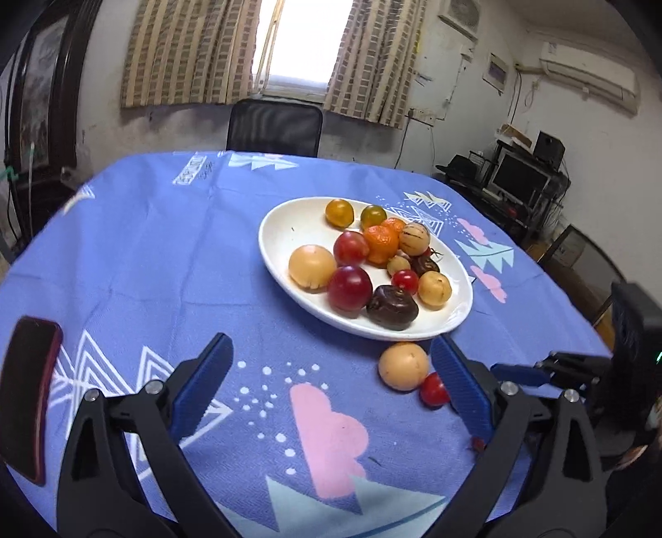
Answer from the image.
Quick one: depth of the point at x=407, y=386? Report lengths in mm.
173 mm.
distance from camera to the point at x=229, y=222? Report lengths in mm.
317 mm.
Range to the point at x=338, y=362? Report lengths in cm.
19.4 cm.
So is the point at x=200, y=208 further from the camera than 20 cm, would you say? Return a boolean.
True
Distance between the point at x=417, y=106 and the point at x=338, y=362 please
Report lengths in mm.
1617 mm.
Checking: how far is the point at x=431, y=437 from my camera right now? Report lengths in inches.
5.9 in.
